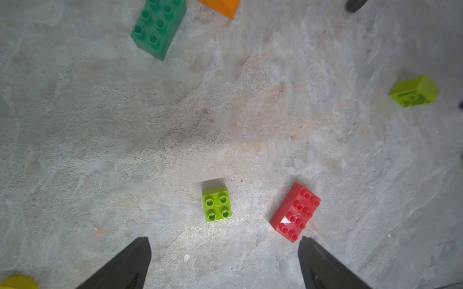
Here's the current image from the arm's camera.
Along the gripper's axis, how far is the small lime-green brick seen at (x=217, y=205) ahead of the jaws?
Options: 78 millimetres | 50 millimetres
78 millimetres
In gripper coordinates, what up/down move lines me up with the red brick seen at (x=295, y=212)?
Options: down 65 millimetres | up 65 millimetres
down 65 millimetres
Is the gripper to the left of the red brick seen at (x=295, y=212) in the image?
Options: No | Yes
Yes
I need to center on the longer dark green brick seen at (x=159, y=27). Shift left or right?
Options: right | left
left
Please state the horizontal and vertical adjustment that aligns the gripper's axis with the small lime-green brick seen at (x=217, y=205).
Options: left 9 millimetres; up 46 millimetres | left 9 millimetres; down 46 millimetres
left 9 millimetres; down 46 millimetres
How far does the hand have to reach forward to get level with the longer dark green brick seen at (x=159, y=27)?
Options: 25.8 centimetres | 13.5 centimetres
13.5 centimetres
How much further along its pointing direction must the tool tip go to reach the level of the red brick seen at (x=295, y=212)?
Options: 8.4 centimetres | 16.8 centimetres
8.4 centimetres
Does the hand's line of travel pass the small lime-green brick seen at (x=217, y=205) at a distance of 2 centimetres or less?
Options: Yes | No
No
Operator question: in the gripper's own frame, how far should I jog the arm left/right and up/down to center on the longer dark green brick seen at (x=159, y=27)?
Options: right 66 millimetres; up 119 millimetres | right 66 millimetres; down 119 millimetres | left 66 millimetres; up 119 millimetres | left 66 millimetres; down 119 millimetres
left 66 millimetres; up 119 millimetres
